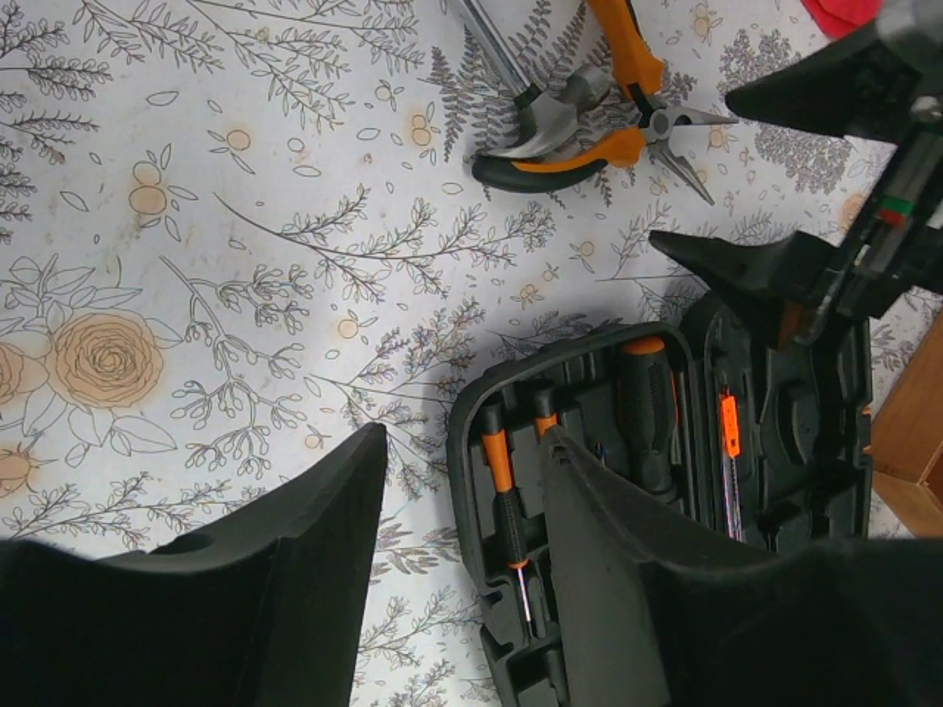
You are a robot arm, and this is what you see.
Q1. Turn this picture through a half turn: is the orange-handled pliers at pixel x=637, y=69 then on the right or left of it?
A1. left

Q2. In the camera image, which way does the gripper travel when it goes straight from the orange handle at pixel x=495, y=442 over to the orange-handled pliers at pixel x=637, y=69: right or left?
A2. right

